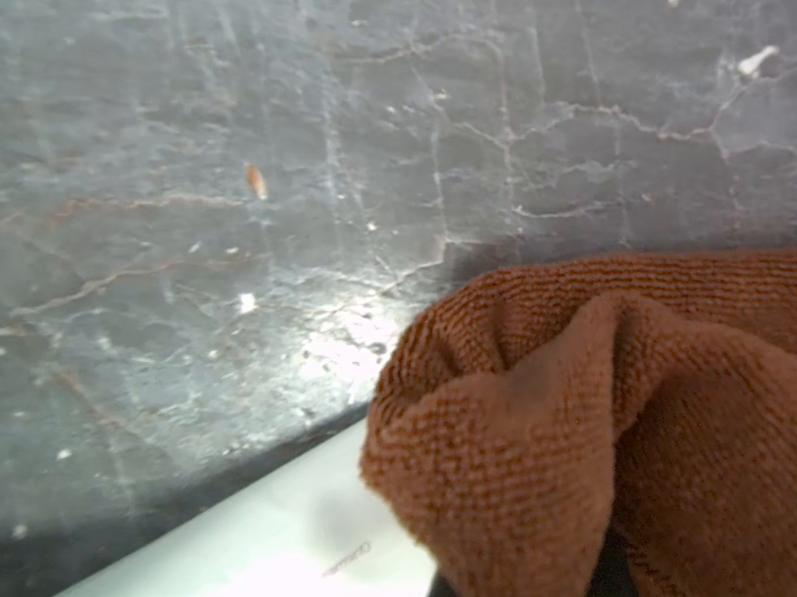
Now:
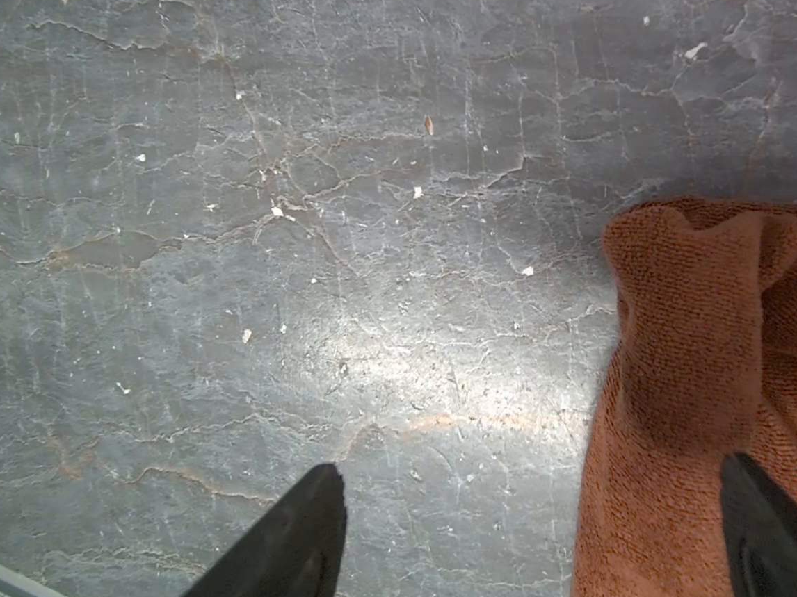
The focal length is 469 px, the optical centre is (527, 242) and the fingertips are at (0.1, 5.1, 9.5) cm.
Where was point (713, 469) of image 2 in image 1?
out of view
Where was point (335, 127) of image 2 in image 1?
[56, 181]
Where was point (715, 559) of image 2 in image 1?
out of view
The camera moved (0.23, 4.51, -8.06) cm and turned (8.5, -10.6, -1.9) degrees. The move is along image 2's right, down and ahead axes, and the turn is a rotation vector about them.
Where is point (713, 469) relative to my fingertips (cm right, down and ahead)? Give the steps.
Same point in image 1: out of view, so can't triangulate
Depth ≈ 13.0 cm
Right of the camera ≈ 5.2 cm
Down from the camera ≈ 5.9 cm
Offset = (right, down, depth) - fingertips = (5.2, 5.9, 13.0) - (0.1, 5.1, 9.5) = (5.1, 0.8, 3.5) cm
Between the fingers? no
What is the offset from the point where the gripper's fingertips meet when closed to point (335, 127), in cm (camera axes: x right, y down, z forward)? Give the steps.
Same point in image 1: (56, 181)
Lens distortion: small
With the camera's turn undone = (56, 181) rotated by (-8.5, 10.6, 1.9) degrees = (208, 243)
Shift in x = 208 - 335 = -127 px
Pixels from centre = 208 - 527 = -319 px
Depth = (focal length × move right - pixels from centre × move ahead) / shift = (469 × 0.23 - (-319) × (-8.06)) / (-127) = (107.87 - 2571.14) / (-127) = -2463.27 / (-127) = 19.4 cm
Right of the camera ≈ -7.9 cm
Down from the camera ≈ -4.5 cm
Offset = (right, down, depth) - fingertips = (-7.9, -4.5, 19.4) - (0.1, 5.1, 9.5) = (-8.0, -9.6, 9.9) cm
Between the fingers? no
